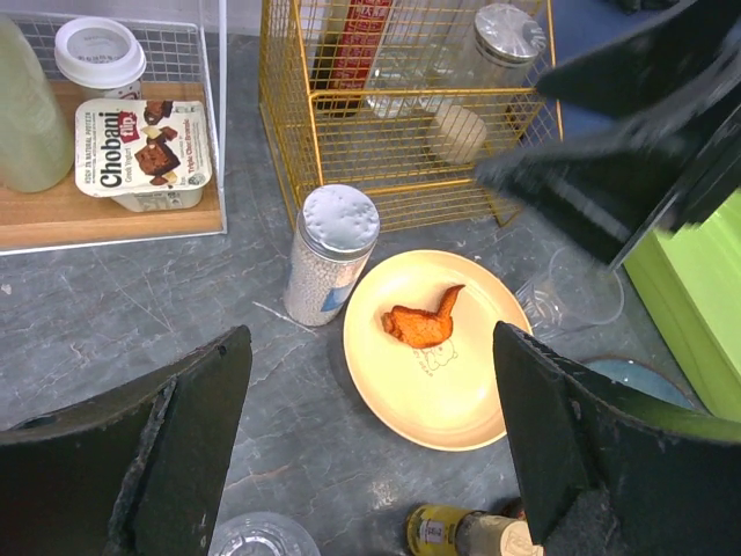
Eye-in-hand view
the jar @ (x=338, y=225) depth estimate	314 millimetres
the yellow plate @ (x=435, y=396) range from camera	434 millimetres
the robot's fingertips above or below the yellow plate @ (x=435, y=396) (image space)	Above
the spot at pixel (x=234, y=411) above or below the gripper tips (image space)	Below
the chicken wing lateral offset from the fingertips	Right 45 millimetres
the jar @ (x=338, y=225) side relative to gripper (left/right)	Left
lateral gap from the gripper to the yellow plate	Right 59 millimetres
